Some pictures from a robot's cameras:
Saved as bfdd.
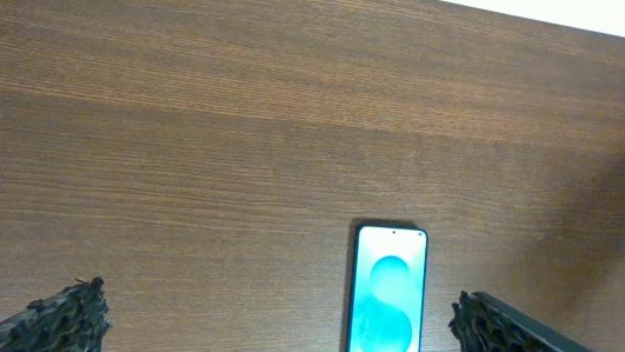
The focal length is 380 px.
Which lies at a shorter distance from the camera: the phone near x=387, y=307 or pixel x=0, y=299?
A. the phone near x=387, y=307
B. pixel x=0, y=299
B. pixel x=0, y=299

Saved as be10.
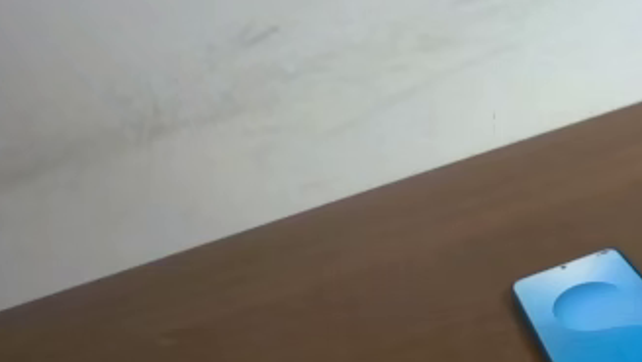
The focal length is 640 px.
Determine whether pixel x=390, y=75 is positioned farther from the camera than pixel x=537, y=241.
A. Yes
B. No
A. Yes

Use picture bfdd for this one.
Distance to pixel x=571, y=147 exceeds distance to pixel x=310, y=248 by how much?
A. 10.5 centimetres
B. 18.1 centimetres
A. 10.5 centimetres

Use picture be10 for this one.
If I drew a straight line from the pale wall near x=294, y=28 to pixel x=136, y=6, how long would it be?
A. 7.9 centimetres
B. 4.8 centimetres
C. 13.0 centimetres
C. 13.0 centimetres

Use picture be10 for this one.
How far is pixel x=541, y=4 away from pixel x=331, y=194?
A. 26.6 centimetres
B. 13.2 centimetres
A. 26.6 centimetres

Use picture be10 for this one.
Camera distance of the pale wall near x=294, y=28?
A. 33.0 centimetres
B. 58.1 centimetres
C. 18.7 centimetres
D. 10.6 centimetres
B. 58.1 centimetres

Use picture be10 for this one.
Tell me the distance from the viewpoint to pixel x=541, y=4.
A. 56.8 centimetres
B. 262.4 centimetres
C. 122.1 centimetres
A. 56.8 centimetres

